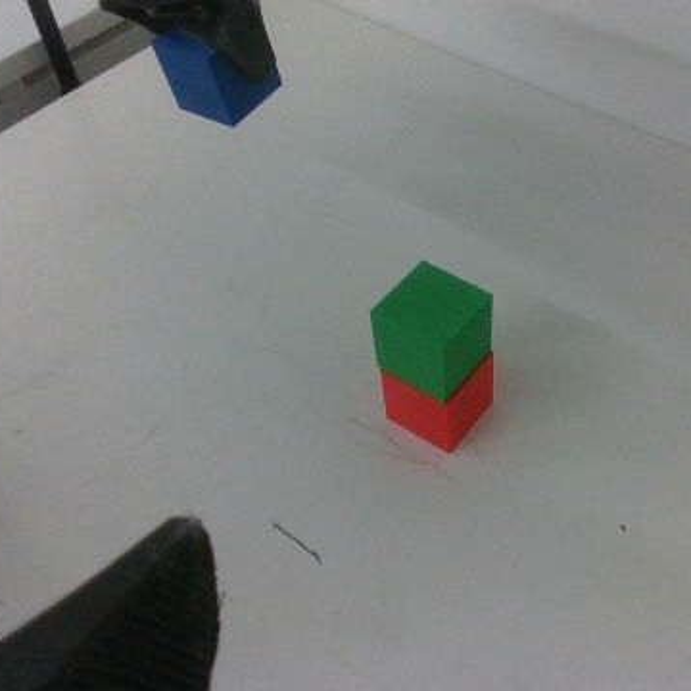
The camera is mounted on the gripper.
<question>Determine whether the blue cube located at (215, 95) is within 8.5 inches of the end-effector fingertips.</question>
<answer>no</answer>
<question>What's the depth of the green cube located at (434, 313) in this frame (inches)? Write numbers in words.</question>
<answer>nineteen inches</answer>
